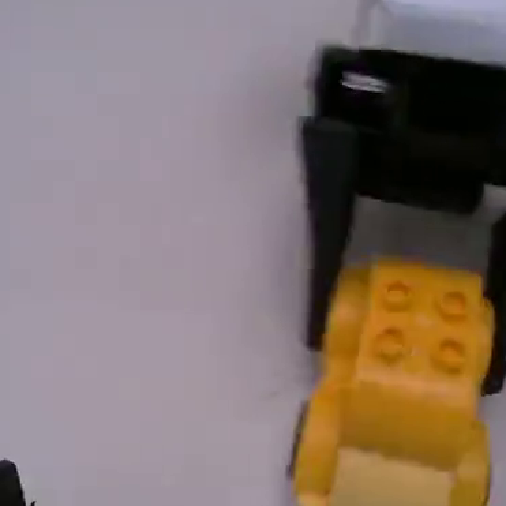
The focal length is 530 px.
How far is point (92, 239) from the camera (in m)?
0.271
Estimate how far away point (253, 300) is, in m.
0.246
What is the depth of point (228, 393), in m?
0.221
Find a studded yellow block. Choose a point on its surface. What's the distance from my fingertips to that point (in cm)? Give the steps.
Where the fingertips would meet: at (285, 489), depth ≈ 9.5 cm
Studded yellow block: at (390, 467), depth ≈ 17.0 cm
Ahead = object depth - fingertip depth = 17.0 - 9.5 = 7.5 cm
Right of the fingertips ≈ 3.4 cm
Down from the fingertips ≈ 2.0 cm
Distance = √(ahead² + right² + down²) = √(7.5² + 3.4² + 2.0²) = 8.5 cm
